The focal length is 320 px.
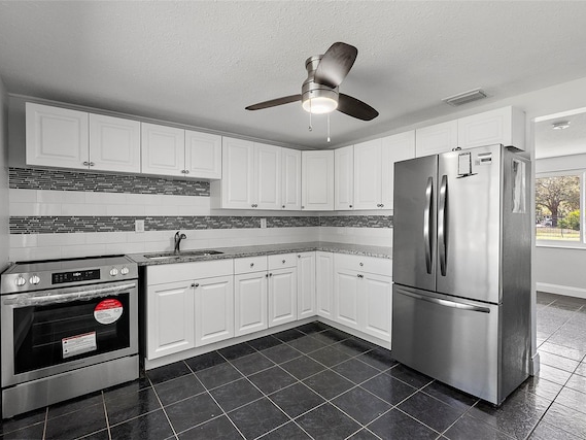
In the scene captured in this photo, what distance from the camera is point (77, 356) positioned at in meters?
2.31

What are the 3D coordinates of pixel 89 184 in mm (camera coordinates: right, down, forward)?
(-1907, -328, 2943)

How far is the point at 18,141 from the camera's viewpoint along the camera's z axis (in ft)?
8.67

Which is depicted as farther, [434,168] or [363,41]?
[434,168]

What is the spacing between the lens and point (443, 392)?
2379 millimetres

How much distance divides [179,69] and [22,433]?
8.24 feet

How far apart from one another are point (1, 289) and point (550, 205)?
746 centimetres

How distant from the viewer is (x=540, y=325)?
387 cm

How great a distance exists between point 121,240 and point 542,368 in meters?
4.02

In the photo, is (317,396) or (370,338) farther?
(370,338)

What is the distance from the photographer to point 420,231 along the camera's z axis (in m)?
2.63

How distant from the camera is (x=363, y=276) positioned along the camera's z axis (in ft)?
10.7

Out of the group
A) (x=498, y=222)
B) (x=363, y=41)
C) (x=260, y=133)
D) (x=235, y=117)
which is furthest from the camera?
(x=260, y=133)

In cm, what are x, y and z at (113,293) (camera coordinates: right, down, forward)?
(-139, 57, 245)

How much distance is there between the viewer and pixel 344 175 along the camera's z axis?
12.8ft

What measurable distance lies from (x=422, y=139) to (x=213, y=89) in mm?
1981

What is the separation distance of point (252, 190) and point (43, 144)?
1.93 meters

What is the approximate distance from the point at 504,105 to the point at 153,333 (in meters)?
3.59

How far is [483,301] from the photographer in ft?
7.41

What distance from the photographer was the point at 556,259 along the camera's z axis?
17.7ft

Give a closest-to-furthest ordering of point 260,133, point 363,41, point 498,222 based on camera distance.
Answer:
point 363,41, point 498,222, point 260,133

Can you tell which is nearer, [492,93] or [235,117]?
[492,93]

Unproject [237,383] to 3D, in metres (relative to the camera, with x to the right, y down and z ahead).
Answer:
(-0.44, 1.28, 2.48)
